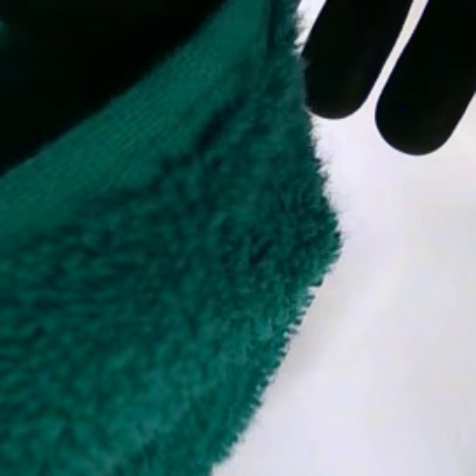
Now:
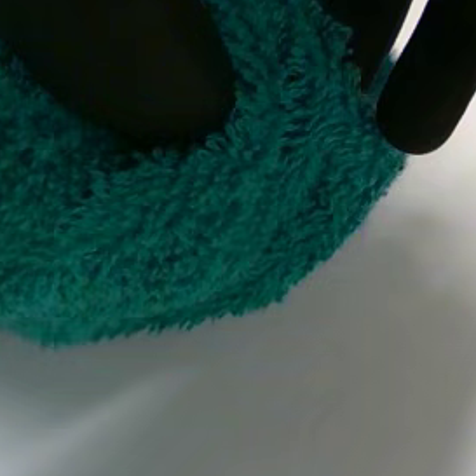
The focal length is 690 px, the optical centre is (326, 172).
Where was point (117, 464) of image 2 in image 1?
out of view
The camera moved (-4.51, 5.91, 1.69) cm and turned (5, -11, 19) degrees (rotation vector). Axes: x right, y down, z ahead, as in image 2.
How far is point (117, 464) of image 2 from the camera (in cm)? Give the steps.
Match in image 1: out of view, so can't triangulate
Depth: about 15.9 cm
